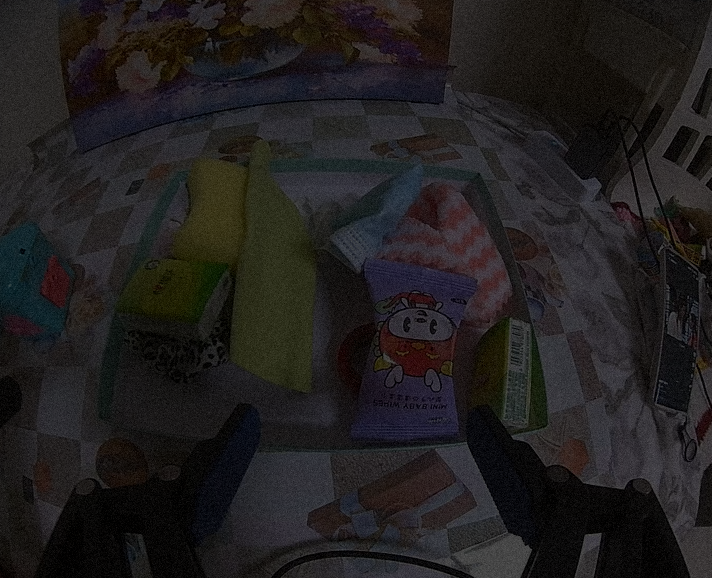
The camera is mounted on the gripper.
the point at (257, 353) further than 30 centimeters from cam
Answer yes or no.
no
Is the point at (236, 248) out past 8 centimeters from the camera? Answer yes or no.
yes
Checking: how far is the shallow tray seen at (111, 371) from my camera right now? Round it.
about 17 centimeters
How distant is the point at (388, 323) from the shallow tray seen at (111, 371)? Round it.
about 19 centimeters
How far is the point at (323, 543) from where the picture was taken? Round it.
about 15 centimeters
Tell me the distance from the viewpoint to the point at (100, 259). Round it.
about 24 centimeters
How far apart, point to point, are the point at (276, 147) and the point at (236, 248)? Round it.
about 19 centimeters
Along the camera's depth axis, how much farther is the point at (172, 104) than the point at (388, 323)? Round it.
about 19 centimeters
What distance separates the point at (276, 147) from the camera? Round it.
about 33 centimeters
